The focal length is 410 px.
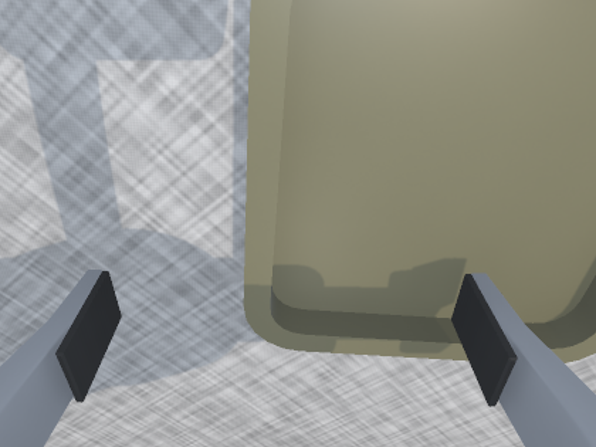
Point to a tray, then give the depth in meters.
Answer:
[481, 119], 0.090 meters

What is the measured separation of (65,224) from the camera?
0.356 feet

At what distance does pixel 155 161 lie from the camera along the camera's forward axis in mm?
98

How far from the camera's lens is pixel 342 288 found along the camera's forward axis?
11.9 centimetres

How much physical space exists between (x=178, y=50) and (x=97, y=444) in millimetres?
164

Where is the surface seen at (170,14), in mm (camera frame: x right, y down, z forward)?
(-26, -43, 78)

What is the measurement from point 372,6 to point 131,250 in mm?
88

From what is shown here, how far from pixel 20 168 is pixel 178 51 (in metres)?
0.052

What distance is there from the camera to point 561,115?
0.294 ft

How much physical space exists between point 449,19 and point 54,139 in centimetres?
9.2

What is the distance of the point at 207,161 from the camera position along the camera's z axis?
0.321 feet

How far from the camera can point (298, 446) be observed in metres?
0.173

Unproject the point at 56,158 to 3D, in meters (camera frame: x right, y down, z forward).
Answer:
(-0.060, -0.016, 0.097)

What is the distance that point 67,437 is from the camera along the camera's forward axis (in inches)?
6.64

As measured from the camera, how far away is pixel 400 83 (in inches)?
3.33
